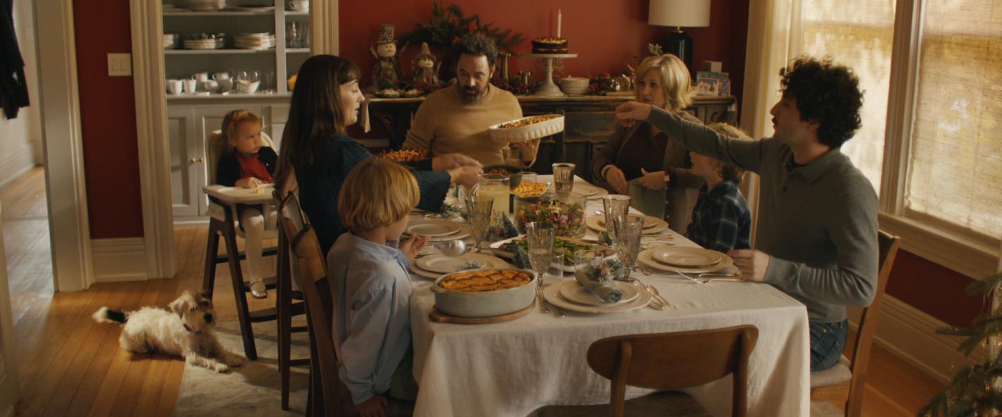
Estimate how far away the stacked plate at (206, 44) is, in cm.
582.0
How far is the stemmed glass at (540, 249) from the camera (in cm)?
212.5
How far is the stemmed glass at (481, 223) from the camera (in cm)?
247.3
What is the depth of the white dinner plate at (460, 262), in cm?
234.4
